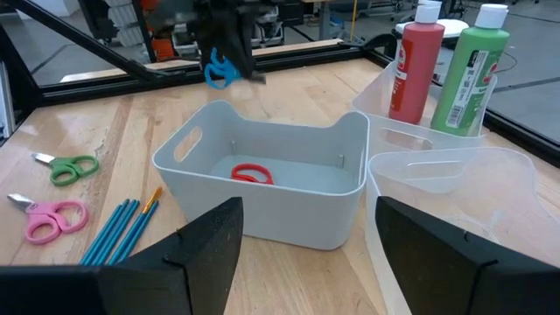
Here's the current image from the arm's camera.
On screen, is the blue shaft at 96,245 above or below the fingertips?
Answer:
In the 2D image, the blue shaft at 96,245 is below the fingertips.
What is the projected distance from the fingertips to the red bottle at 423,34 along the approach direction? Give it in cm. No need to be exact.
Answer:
About 29 centimetres along the axis.
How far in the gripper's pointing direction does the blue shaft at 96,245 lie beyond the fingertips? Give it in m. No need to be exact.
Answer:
Roughly 0.13 metres.
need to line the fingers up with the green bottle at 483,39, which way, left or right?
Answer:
Right, no doubt.
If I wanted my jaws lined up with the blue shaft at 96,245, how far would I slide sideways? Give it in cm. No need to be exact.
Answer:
Estimate: 19 centimetres left.
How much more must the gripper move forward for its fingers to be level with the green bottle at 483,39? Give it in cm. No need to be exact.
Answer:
Roughly 25 centimetres ahead of the tips.
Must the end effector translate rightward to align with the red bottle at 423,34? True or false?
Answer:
True.
